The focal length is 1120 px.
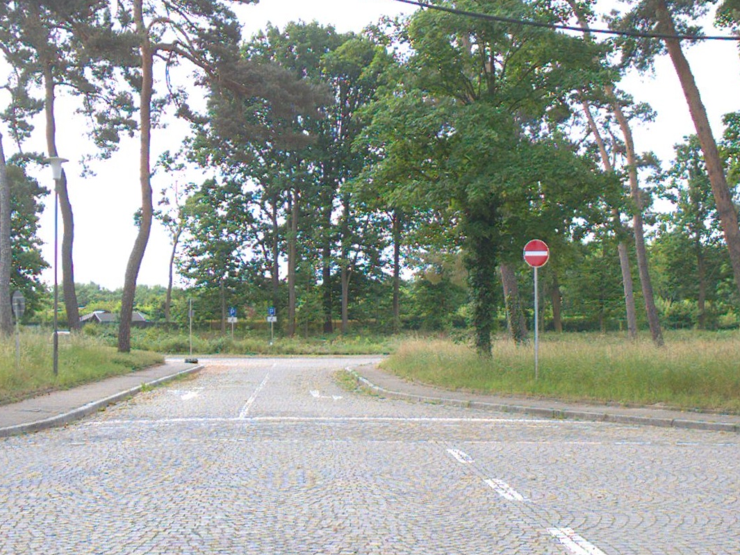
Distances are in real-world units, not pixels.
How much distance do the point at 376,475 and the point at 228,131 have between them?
30398mm

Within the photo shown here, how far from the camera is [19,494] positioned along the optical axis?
10081mm

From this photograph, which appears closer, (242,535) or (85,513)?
(242,535)

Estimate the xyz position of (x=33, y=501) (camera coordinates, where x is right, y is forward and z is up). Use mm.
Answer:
(-2922, 9601, -1855)

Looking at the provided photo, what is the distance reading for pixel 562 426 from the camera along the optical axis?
714 inches

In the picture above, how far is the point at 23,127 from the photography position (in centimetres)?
3623

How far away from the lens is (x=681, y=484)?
11.1m

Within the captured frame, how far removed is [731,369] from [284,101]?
81.9ft

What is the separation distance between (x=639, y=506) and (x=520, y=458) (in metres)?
3.77

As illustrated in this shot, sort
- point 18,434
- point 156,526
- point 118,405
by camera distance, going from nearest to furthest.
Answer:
point 156,526, point 18,434, point 118,405

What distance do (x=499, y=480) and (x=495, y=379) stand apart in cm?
1492

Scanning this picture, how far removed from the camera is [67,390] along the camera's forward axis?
2630 cm

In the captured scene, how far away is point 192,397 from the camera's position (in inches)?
980

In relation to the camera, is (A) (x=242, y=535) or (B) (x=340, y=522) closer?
(A) (x=242, y=535)

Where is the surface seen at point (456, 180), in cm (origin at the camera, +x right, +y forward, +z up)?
(218, 2831, 231)

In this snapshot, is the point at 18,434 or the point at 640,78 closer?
the point at 18,434

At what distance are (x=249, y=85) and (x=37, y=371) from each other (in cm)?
1820

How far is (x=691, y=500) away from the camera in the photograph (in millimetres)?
9896

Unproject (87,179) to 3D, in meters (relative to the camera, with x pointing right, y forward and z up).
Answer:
(-12.33, 48.85, 4.08)

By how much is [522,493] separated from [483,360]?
17.6 m

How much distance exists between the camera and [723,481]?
11.3 meters

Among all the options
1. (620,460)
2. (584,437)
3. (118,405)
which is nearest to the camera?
(620,460)

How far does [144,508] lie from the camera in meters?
9.25
